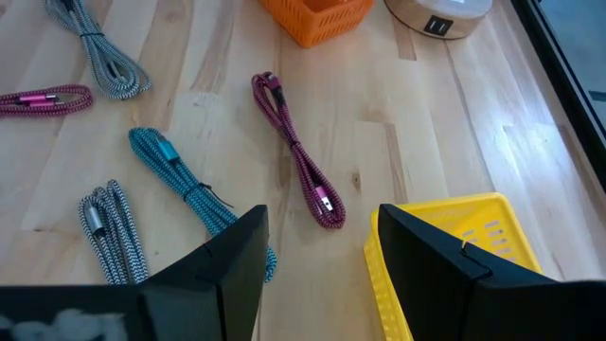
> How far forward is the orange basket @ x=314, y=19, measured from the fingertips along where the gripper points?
0.249 meters
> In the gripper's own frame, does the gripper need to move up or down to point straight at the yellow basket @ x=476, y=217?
Down
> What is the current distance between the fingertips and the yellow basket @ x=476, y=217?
0.194 meters
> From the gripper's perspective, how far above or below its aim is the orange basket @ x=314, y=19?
Up 0.090 meters
